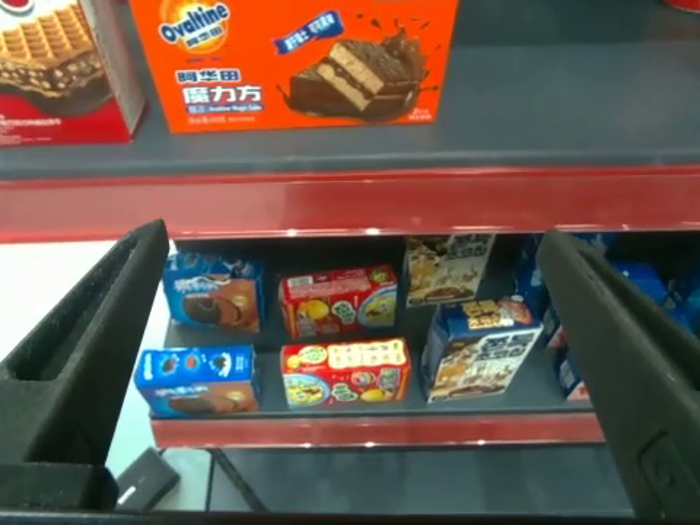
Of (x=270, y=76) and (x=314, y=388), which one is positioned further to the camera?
(x=314, y=388)

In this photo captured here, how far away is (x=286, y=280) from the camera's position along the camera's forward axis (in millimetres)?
600

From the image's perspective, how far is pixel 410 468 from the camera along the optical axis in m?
0.916

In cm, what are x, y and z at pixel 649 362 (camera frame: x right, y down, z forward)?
(5.2, 1.8, 8.8)

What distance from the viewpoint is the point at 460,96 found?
32.6 centimetres

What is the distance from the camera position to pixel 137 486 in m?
0.910

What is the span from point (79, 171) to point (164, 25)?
0.320 feet

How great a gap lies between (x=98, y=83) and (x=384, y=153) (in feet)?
0.537

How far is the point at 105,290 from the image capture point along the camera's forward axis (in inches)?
3.83

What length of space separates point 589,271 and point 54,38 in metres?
0.267

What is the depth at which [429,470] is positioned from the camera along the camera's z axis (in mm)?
917

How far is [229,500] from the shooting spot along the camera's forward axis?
855 mm

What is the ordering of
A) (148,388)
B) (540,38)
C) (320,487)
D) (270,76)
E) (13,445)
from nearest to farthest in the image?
(13,445), (270,76), (540,38), (148,388), (320,487)

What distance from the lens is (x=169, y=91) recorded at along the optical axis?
0.886ft

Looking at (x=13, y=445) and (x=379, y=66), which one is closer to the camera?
(x=13, y=445)

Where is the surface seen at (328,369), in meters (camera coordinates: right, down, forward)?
(-0.024, 0.121, 0.547)

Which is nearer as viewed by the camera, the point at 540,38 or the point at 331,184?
the point at 331,184

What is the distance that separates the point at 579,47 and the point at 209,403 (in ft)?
1.660

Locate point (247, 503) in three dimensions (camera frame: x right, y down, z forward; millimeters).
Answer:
(-185, 437, 858)

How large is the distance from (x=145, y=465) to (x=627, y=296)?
3.378 ft

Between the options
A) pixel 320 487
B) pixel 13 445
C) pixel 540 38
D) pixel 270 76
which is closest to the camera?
pixel 13 445

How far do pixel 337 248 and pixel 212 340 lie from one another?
0.207 metres

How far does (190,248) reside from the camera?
605 mm
